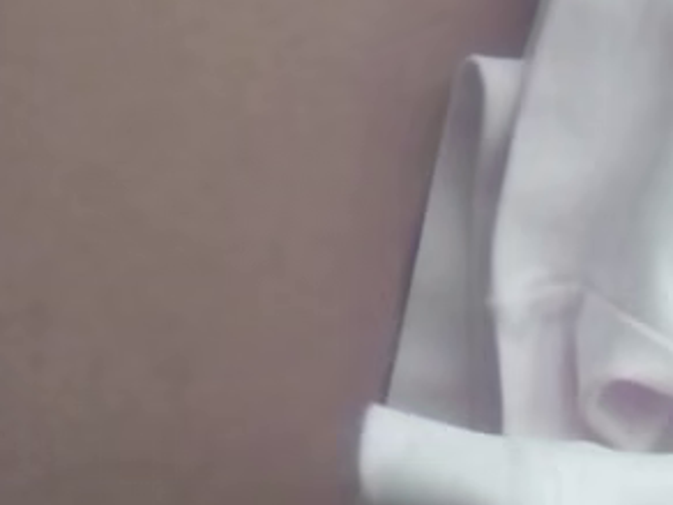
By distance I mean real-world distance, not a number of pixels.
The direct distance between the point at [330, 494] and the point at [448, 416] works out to 0.03 m.
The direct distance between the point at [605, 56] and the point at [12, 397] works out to 0.16 m.
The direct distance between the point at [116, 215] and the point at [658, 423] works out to 0.13 m.
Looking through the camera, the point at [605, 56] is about 0.16 m away.
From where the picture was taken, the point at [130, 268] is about 0.18 m away.
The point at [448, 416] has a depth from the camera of 0.19 m.
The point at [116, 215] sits 0.18 m from the camera.
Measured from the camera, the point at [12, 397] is 0.18 m away.
